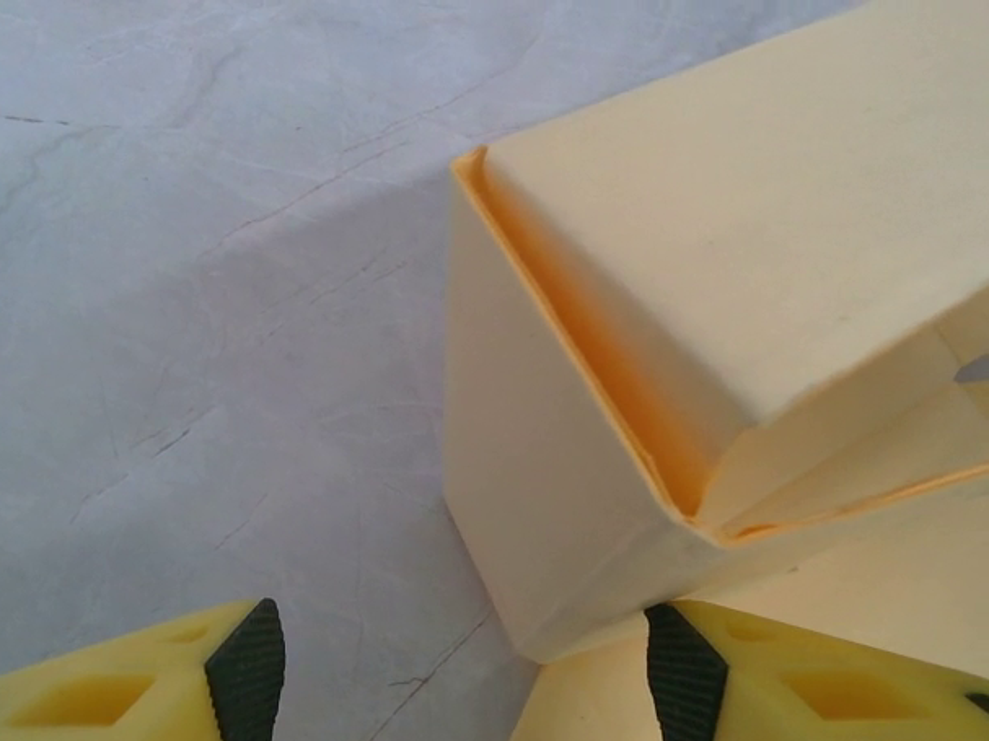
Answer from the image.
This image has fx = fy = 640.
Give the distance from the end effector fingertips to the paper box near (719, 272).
Around 6.3 centimeters.

